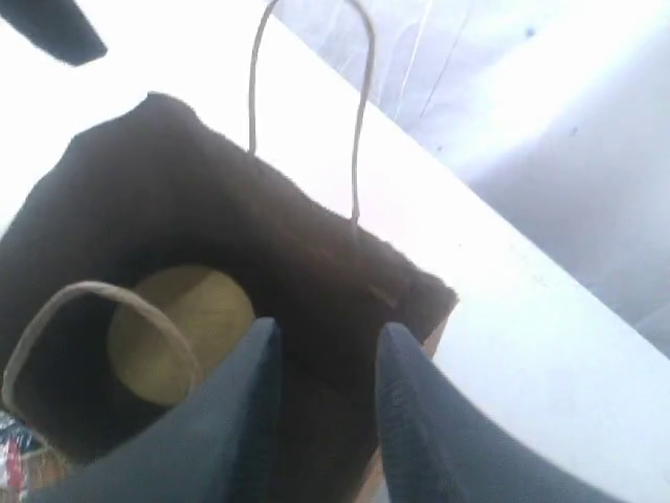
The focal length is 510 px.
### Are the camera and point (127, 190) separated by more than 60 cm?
No.

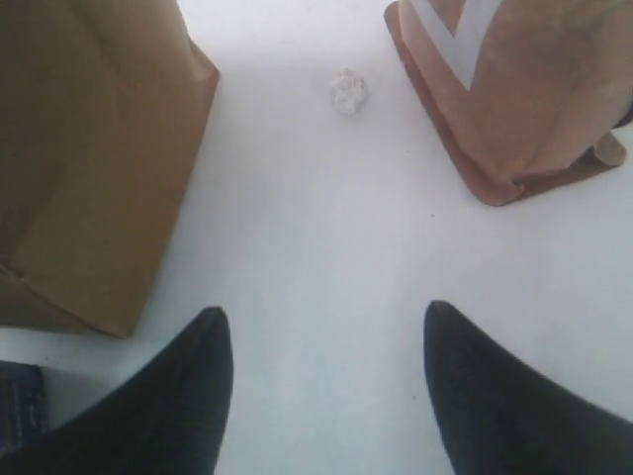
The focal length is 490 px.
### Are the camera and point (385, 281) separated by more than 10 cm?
Yes.

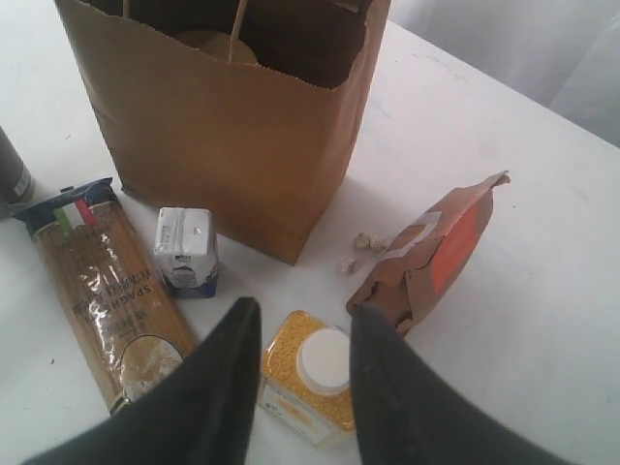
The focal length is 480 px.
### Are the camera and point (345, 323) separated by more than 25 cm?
Yes.

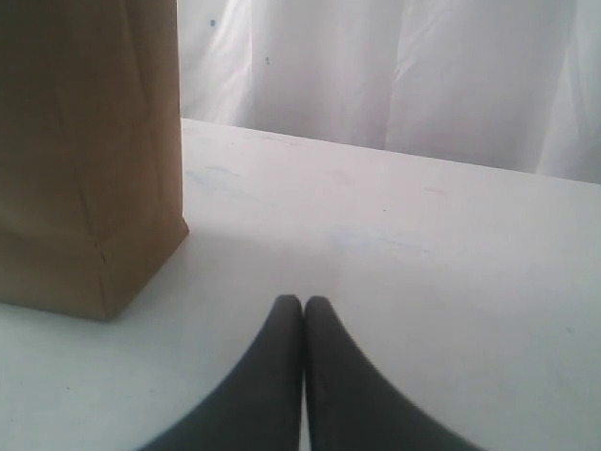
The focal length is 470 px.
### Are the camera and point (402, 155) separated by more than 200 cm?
No.

